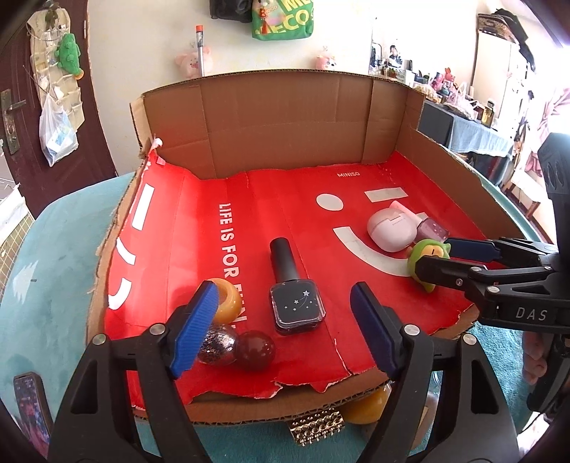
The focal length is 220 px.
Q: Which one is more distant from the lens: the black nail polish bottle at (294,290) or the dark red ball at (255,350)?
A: Looks like the black nail polish bottle.
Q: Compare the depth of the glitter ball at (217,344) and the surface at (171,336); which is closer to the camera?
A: That's the surface at (171,336).
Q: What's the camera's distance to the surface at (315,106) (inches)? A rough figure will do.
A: Close to 9 in.
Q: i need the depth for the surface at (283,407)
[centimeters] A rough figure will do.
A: Its depth is about 8 cm.
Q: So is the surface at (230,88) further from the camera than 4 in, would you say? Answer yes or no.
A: Yes.
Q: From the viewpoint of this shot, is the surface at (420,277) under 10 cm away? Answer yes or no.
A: No.
